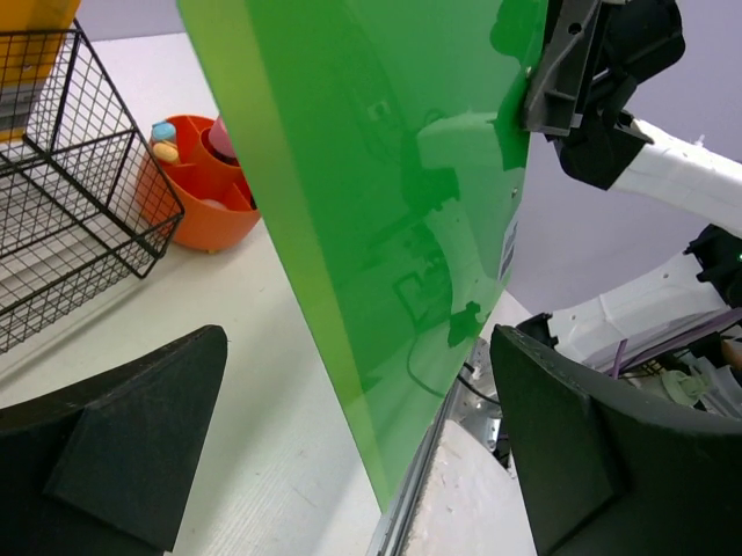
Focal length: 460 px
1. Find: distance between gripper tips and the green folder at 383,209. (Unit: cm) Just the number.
4.1
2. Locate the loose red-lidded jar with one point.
Loose red-lidded jar not visible.
